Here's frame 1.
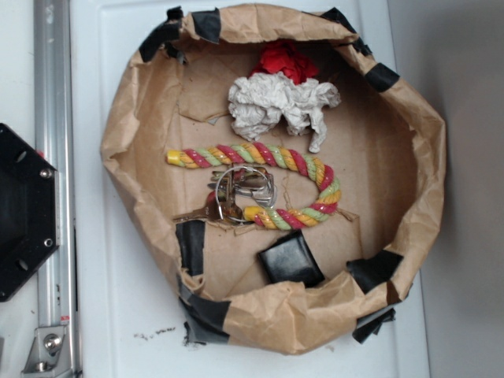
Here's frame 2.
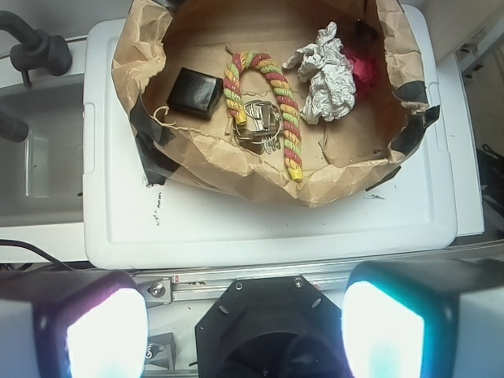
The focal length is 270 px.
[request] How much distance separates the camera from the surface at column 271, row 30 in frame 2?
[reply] 30.4 cm.
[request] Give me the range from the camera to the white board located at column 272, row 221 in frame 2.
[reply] 28.8 cm.
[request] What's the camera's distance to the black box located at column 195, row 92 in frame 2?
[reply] 27.5 cm.
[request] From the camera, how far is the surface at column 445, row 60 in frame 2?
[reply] 31.3 cm.
